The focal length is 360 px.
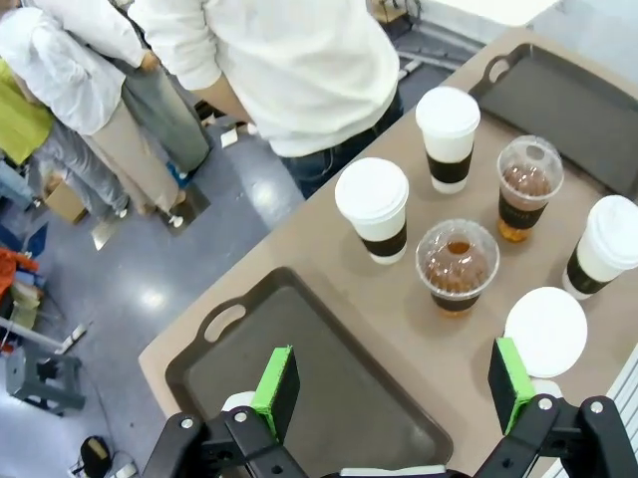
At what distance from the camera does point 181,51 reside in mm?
512

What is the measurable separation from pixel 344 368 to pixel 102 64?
158.6 centimetres

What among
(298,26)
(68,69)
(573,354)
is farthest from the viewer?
(68,69)

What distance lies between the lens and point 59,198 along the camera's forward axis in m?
2.16

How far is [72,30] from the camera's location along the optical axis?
1.03 metres

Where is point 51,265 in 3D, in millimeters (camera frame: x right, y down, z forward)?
(-2113, 167, 2304)

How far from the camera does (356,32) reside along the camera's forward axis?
571mm

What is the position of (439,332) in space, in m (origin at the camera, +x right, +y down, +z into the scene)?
(0.171, 0.125, 0.486)

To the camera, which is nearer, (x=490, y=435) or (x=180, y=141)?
(x=490, y=435)

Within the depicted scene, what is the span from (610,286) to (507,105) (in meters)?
0.40

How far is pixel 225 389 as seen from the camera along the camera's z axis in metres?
0.54

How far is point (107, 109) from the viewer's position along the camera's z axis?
1379 millimetres

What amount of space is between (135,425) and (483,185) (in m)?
1.81

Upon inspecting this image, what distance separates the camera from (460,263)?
0.36 m

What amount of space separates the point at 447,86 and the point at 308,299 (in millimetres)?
530

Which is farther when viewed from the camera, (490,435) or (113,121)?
(113,121)

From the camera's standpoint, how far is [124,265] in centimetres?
200.5

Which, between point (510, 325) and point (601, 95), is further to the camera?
point (601, 95)

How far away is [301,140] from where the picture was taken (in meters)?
0.72

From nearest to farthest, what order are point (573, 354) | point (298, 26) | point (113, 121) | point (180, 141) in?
point (573, 354)
point (298, 26)
point (113, 121)
point (180, 141)

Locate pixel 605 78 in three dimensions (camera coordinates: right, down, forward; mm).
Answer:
(659, -382, 574)

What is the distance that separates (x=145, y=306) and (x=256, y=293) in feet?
4.97

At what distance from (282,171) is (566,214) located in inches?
62.58
